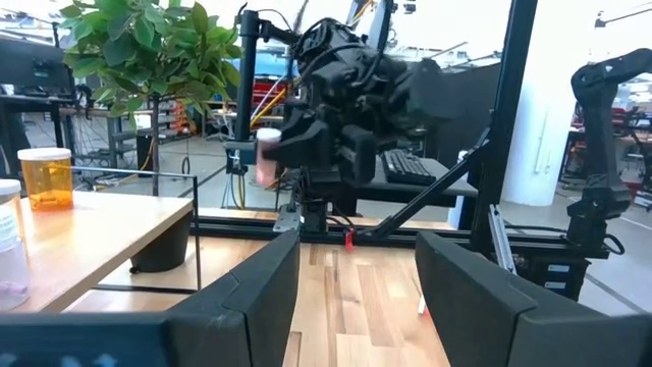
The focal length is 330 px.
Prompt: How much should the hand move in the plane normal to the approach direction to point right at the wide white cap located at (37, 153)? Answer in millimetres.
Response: Left: 333 millimetres and down: 33 millimetres.

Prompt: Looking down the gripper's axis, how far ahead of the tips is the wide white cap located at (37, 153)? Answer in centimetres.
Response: ~25.3 centimetres.

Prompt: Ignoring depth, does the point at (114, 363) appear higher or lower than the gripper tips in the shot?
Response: Lower.

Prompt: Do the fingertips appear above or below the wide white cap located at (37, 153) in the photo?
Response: Below.

